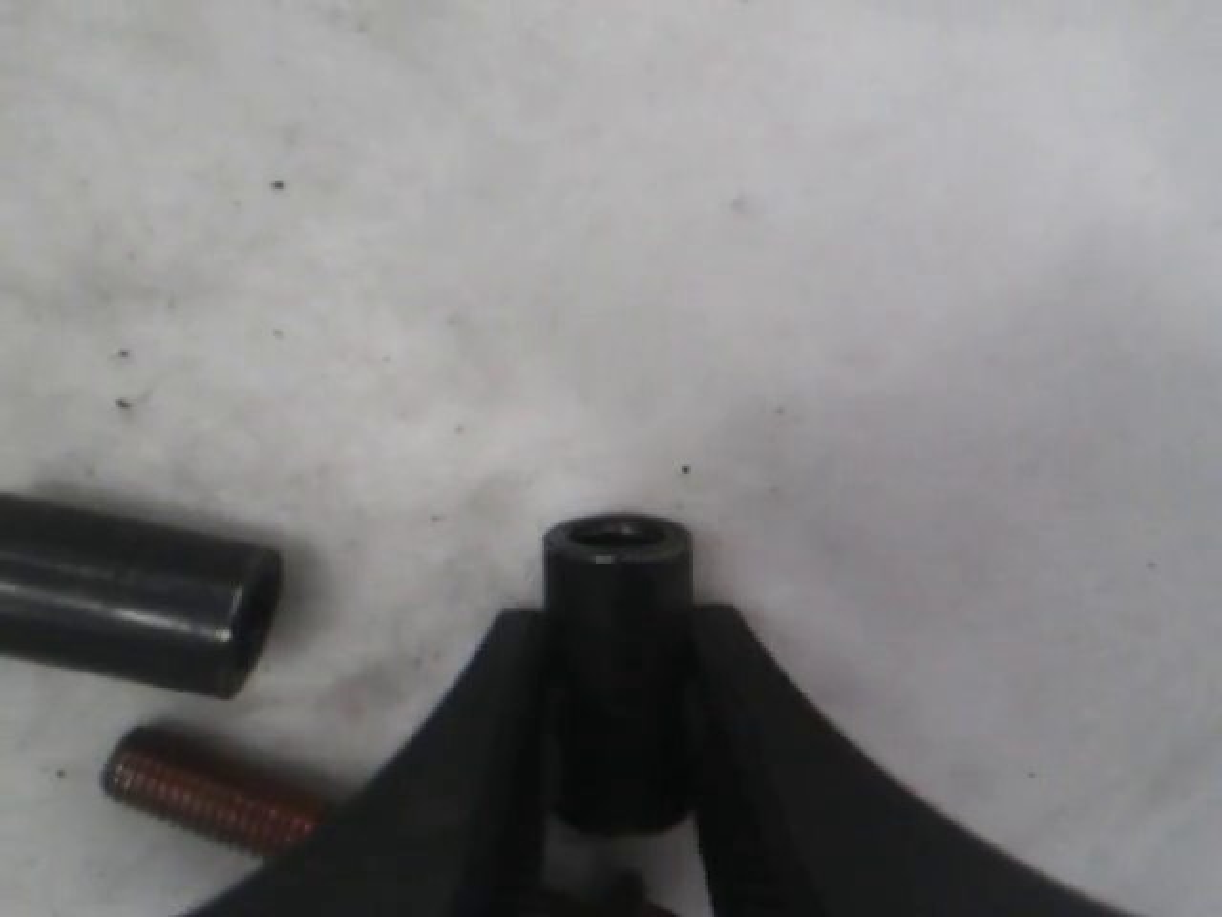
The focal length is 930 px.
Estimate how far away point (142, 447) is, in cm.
11.7
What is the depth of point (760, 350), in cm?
11.9
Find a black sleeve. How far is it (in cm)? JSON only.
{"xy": [615, 658], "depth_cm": 10.5}
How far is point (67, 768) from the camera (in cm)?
12.3
